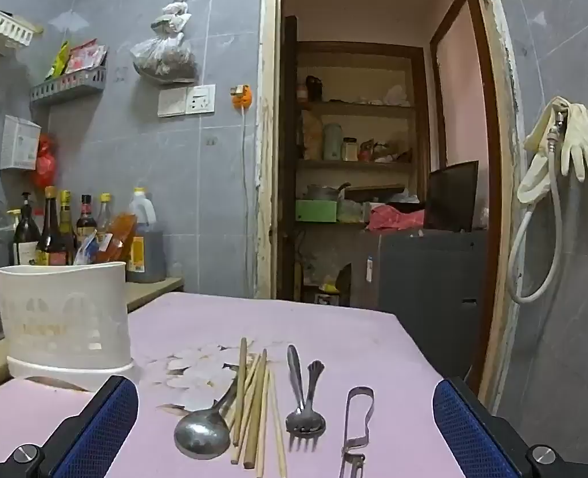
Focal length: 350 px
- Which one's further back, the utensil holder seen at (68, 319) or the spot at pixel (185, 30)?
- The spot at pixel (185, 30) is more distant.
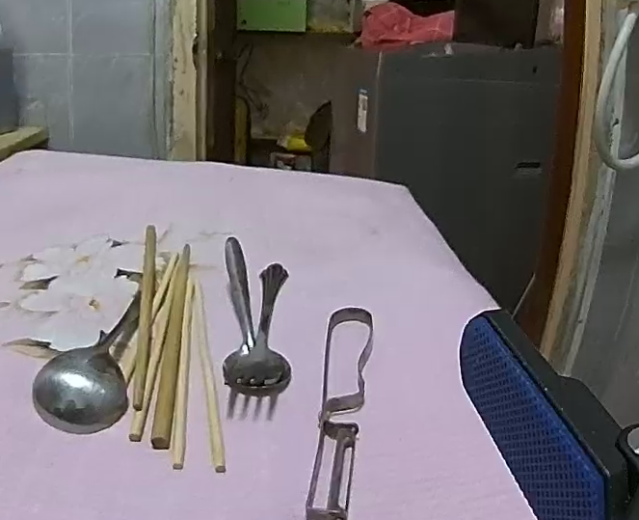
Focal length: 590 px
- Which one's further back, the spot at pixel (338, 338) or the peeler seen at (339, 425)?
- The spot at pixel (338, 338) is more distant.
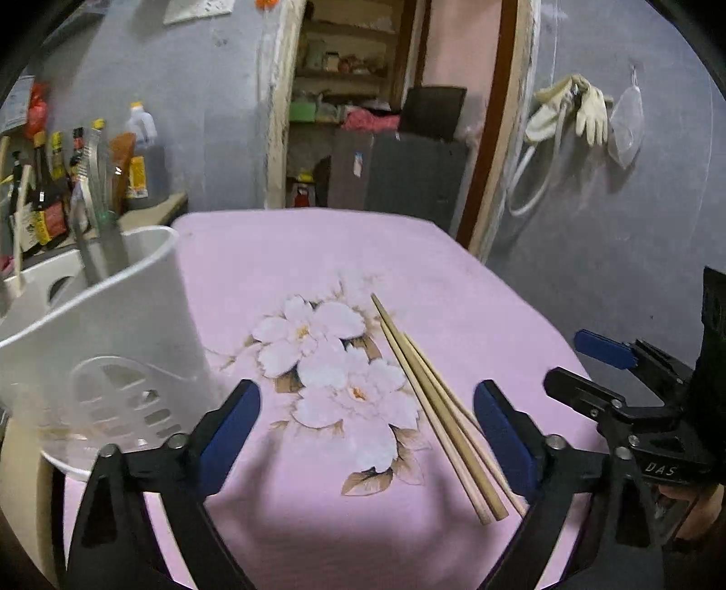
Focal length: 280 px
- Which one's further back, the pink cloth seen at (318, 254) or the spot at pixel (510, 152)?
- The spot at pixel (510, 152) is more distant.
